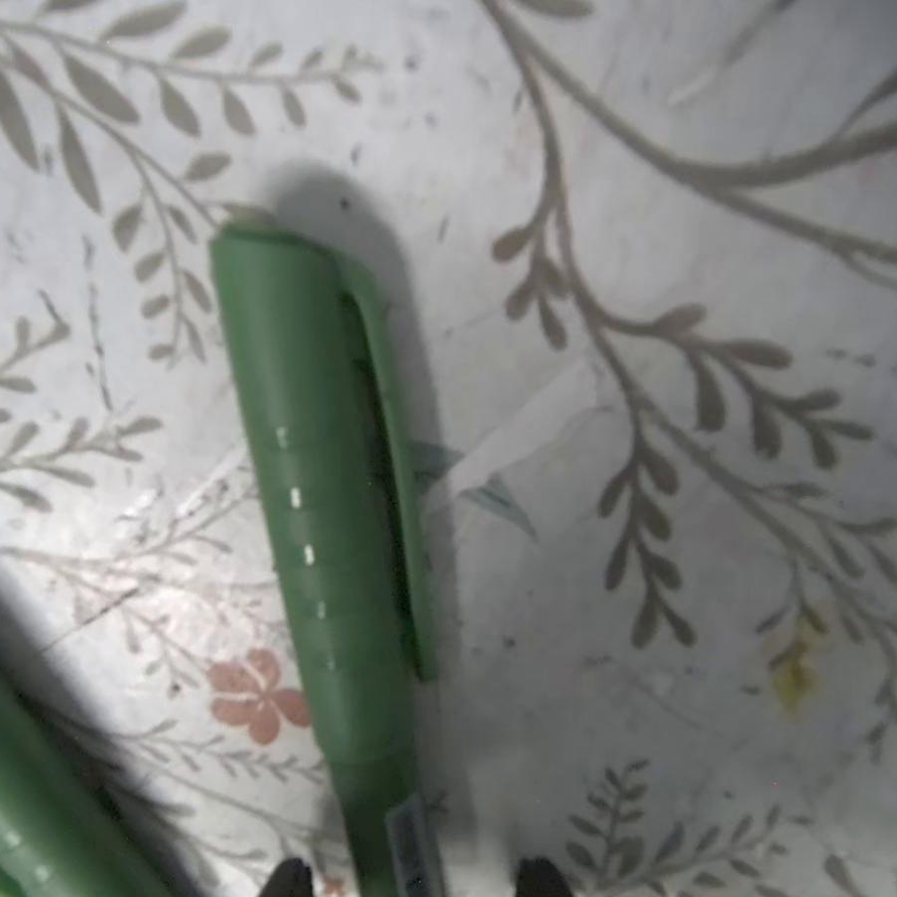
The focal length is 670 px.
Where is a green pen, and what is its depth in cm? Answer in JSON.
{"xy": [305, 315], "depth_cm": 6.8}
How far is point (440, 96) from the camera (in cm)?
7.1
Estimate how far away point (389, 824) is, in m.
0.09
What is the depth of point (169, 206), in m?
0.07
